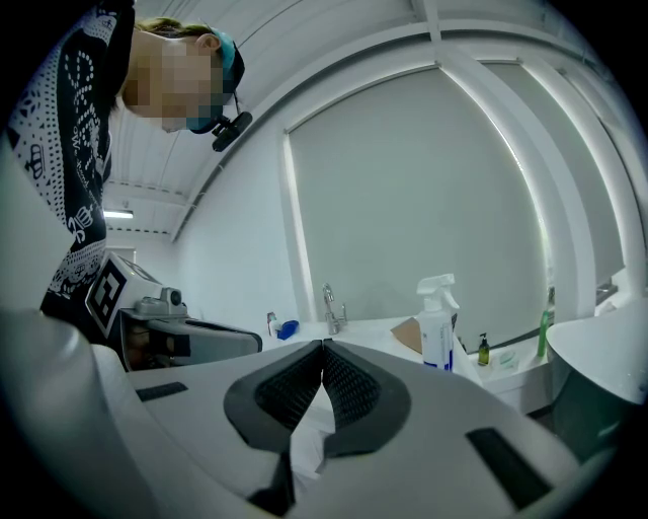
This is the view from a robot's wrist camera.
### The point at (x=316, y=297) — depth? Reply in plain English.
That's 106.9 cm.

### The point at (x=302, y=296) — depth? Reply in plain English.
That's 100.5 cm.

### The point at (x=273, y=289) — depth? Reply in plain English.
That's 103.0 cm.

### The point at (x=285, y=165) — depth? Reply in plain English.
That's 115.9 cm.

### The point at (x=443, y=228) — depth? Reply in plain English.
That's 69.9 cm.

